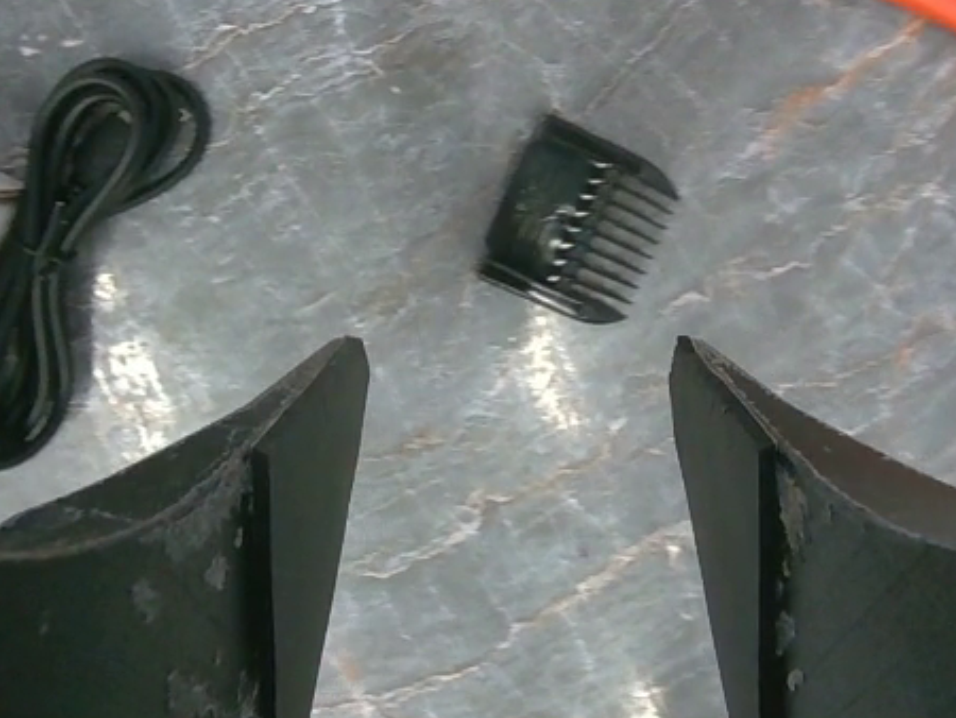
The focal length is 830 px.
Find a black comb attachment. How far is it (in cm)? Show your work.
Pixel: (583, 217)
Opposite edges: (539, 303), (614, 146)
Size in the image = sqrt((614 - 539)**2 + (303 - 146)**2) = 174 px
True size ~ 4.8 cm
Distance = focal length * true size / size in the image = 830 * 4.8 / 174 = 22.9 cm
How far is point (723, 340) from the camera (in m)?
0.253
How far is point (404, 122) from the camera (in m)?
0.229
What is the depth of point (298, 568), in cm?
10.5
